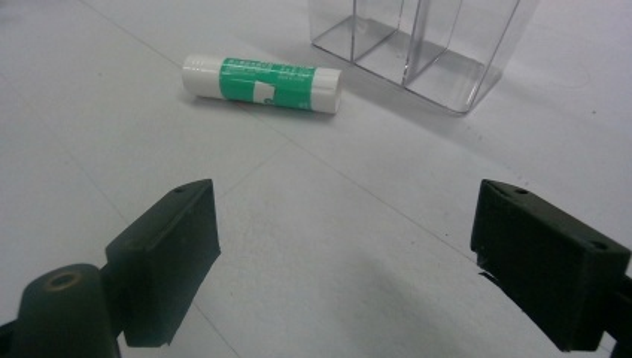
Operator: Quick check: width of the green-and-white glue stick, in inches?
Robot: Approximately 0.9 inches
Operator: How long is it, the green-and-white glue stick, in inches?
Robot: Approximately 3.8 inches
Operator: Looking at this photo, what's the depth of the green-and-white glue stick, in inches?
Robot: Approximately 7.3 inches
